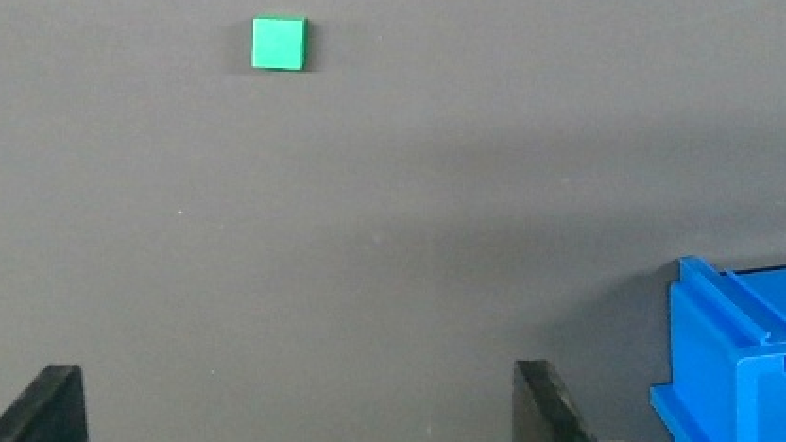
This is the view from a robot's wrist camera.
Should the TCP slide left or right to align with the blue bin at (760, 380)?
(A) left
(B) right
(B)
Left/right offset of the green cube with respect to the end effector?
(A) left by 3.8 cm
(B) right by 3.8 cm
(A)
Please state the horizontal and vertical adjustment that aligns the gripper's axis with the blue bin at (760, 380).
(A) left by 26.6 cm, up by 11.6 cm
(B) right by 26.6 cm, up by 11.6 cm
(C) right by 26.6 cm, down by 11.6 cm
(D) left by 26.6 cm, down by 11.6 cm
(C)
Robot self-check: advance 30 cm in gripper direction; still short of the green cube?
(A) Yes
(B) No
(A)
